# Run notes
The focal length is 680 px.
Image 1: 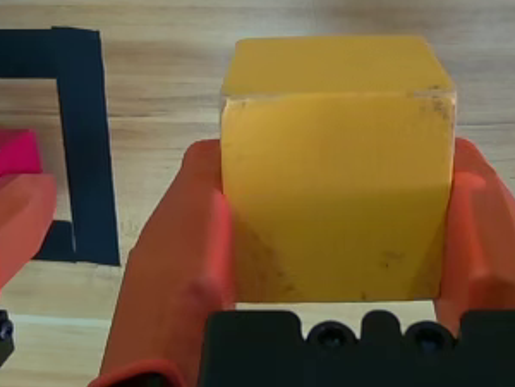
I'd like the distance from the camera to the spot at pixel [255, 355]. about 8.0 cm
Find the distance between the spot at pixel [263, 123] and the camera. about 11.7 cm
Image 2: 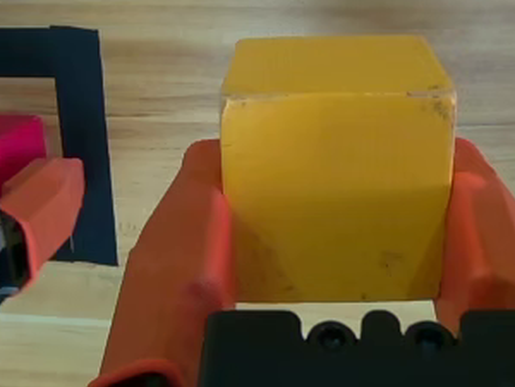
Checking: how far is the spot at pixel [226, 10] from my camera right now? about 24.8 cm
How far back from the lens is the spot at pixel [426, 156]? about 11.8 cm
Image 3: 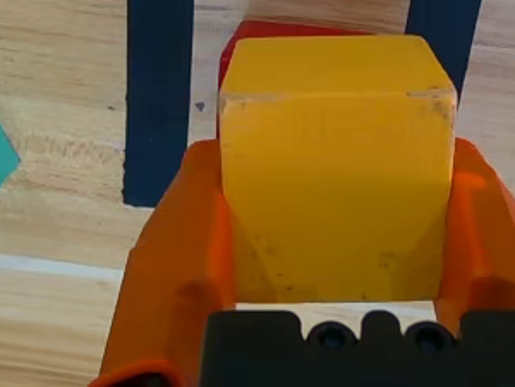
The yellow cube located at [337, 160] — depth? about 11.9 cm
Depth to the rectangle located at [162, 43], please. about 20.1 cm
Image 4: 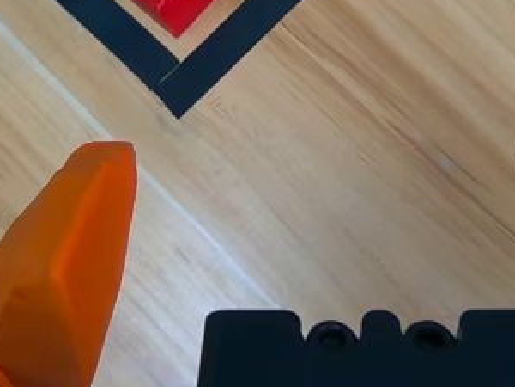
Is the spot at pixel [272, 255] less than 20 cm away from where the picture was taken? nope
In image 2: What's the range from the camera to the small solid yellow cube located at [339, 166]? about 11.9 cm
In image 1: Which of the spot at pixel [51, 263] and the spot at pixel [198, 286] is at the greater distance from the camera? the spot at pixel [51, 263]
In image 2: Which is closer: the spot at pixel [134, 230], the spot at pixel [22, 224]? the spot at pixel [22, 224]
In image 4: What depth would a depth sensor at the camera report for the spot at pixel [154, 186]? about 32.2 cm
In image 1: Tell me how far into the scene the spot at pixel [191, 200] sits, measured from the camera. about 12.3 cm
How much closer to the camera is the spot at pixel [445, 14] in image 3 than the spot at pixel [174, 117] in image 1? 8.3 cm
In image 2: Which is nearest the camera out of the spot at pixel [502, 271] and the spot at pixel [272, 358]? the spot at pixel [272, 358]
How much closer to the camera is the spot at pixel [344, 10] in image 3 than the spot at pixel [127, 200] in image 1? 9.8 cm
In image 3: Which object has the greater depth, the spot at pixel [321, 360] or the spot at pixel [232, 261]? the spot at pixel [232, 261]
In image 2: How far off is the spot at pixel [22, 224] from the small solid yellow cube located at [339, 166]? about 13.4 cm
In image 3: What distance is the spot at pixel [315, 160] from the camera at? about 11.9 cm
